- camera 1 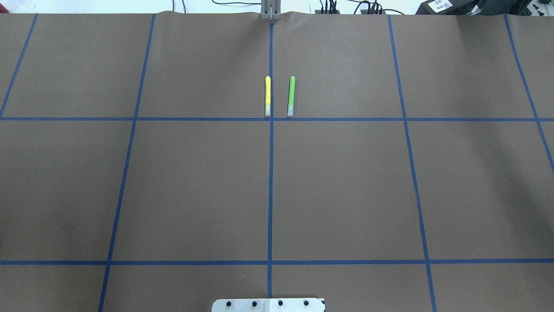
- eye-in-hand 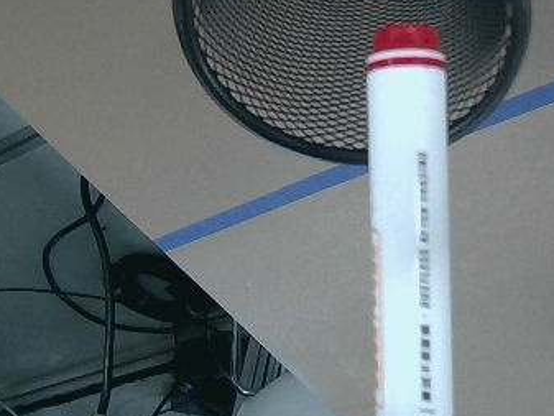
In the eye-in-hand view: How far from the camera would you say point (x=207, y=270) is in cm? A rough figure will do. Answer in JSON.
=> {"result_cm": 45}
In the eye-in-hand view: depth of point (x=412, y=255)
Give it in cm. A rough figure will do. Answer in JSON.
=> {"result_cm": 13}
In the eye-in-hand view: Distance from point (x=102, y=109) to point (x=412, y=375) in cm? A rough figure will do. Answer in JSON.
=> {"result_cm": 28}
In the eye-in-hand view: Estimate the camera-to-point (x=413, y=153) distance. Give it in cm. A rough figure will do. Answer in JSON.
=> {"result_cm": 13}
